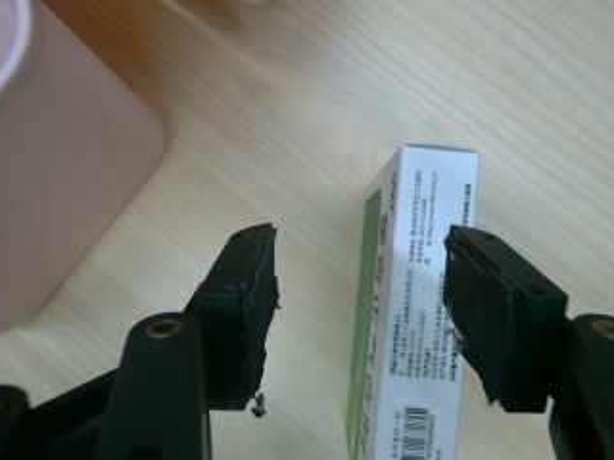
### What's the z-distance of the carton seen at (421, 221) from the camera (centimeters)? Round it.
14 cm

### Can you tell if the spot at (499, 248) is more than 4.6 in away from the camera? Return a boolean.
false

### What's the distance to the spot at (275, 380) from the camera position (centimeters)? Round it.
24 cm

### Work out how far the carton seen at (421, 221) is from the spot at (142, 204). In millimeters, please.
165 mm

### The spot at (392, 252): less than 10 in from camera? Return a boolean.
true

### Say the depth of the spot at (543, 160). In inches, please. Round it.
9 in

